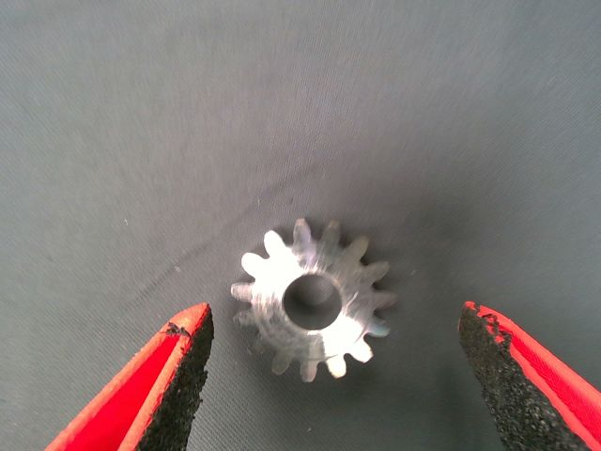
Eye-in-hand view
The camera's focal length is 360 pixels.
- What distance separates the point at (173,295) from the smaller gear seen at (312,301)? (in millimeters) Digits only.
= 44
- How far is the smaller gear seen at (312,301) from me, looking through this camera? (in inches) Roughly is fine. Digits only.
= 4
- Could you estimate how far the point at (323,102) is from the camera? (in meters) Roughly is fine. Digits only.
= 0.11
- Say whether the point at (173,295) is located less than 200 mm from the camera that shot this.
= yes
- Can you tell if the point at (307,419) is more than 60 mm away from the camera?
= yes
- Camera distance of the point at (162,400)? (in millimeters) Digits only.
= 61
